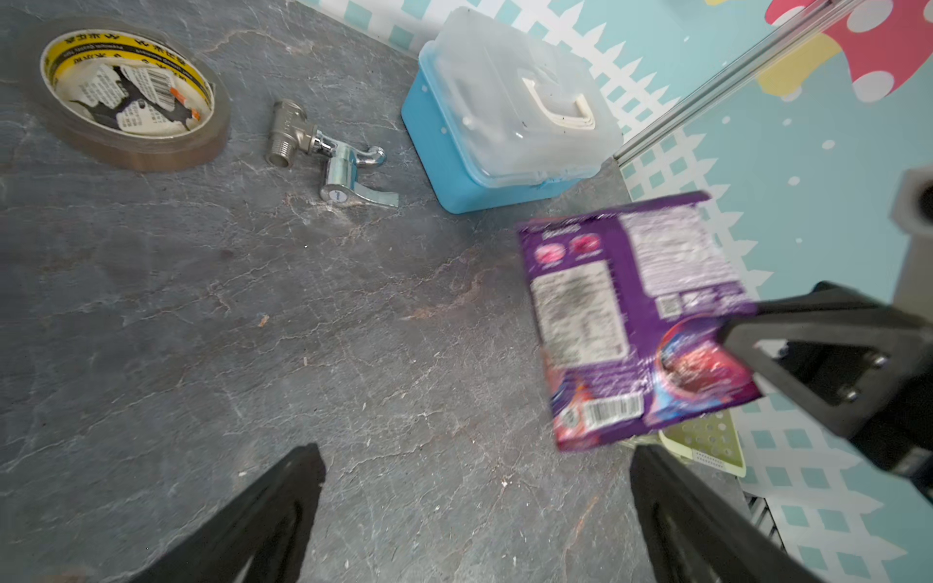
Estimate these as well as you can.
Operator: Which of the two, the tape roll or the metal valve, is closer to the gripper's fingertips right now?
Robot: The metal valve.
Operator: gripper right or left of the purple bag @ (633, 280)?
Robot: Left.
